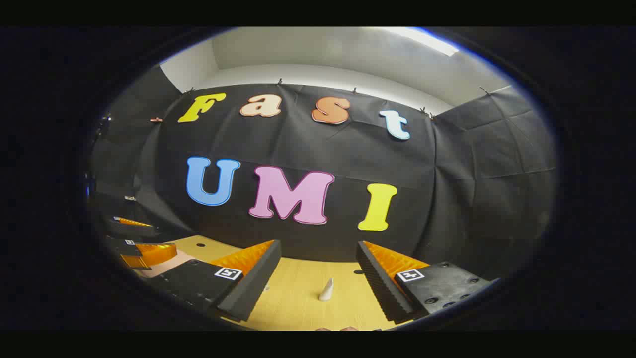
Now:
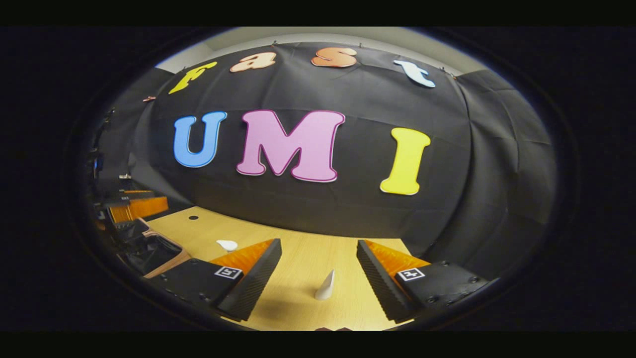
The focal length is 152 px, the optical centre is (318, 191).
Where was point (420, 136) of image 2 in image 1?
[389, 188]
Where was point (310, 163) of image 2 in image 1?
[307, 211]
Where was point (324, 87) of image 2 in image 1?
[320, 149]
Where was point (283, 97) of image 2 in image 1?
[288, 153]
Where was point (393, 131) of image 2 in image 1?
[369, 186]
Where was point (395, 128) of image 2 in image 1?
[371, 184]
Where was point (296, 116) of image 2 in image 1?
[298, 174]
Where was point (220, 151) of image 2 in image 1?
[233, 194]
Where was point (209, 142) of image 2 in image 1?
[224, 187]
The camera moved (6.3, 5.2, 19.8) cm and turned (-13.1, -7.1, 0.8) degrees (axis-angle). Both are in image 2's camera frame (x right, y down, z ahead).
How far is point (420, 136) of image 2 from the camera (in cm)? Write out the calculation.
Match in image 1: (389, 188)
Lens distortion: too large to triangulate
Estimated depth ≈ 42.3 cm
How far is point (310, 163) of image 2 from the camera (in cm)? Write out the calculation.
Match in image 1: (307, 211)
Lens distortion: small
With the camera's turn undone = (307, 211) rotated by (13.1, 7.1, -0.8) degrees = (326, 176)
Disparity in x = 326 − 310 = 16 px
Pixels from centre = 326 − 318 = 8 px
Depth = (focal length × move right − pixels from centre × move ahead) / disparity = (152 × 6.3 − 8 × 19.8) / 16 = (957.6 − 158.4) / 16 = 799.2 / 16 = 50.0 cm
